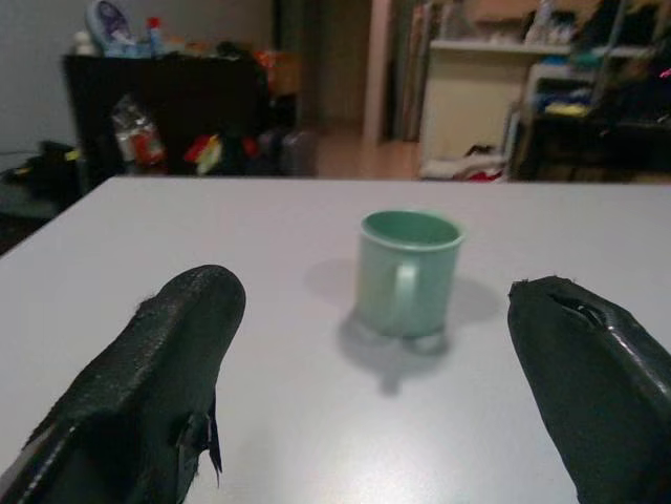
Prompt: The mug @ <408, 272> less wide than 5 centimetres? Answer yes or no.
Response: no

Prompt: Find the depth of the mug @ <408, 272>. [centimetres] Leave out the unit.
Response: 30.1

